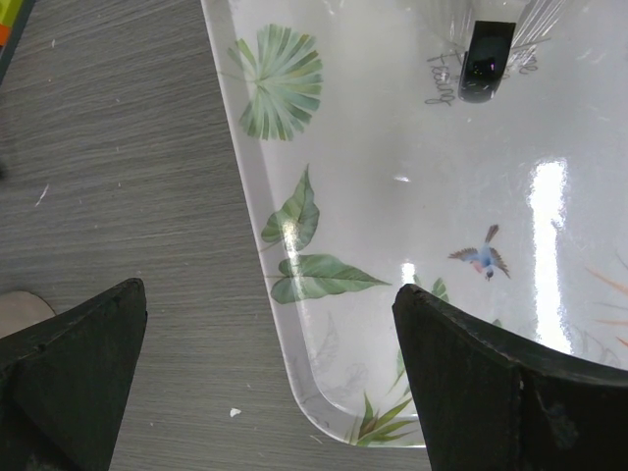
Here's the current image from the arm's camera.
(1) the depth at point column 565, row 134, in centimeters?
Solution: 23.1cm
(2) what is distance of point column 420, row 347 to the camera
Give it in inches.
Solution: 4.9in
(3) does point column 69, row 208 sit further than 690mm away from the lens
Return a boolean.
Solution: false
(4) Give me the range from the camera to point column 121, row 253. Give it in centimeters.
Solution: 32.6cm
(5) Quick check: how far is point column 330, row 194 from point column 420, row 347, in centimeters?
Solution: 15.5cm
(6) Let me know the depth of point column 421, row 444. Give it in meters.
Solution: 0.266m
